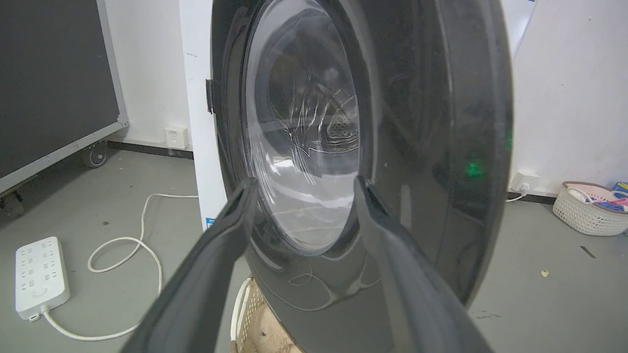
Measured from the camera, the closer of the surface at column 135, row 87 and the surface at column 47, row 306 is the surface at column 47, row 306.
The picture puts the surface at column 143, row 140 at a depth of 115.9 centimetres.
Measured from the camera, the surface at column 556, row 167 is 107.2 centimetres away.
The distance between the lens and the surface at column 92, row 309 is 53.0 centimetres.
In this photo, of the surface at column 165, row 162 and the surface at column 191, row 212, the one closer to the camera is the surface at column 191, row 212.
The distance from the surface at column 191, row 212 to the surface at column 165, row 162 is 44.0 centimetres.
